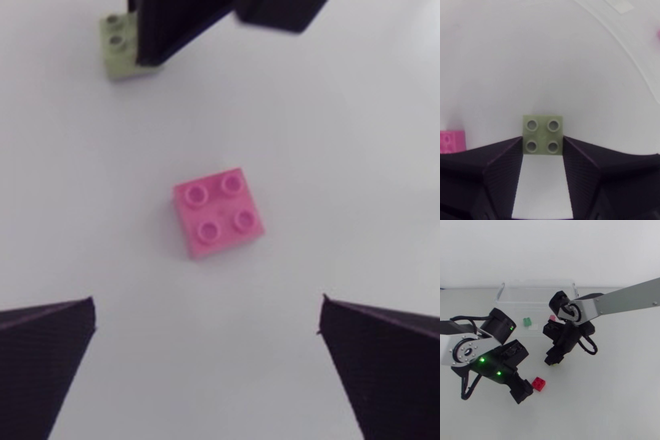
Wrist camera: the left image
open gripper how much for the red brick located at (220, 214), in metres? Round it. 0.03 m.
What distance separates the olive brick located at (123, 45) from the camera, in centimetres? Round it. 17 cm.
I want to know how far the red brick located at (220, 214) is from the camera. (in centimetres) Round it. 15 cm.
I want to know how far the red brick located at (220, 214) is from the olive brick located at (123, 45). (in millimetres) 100 mm.
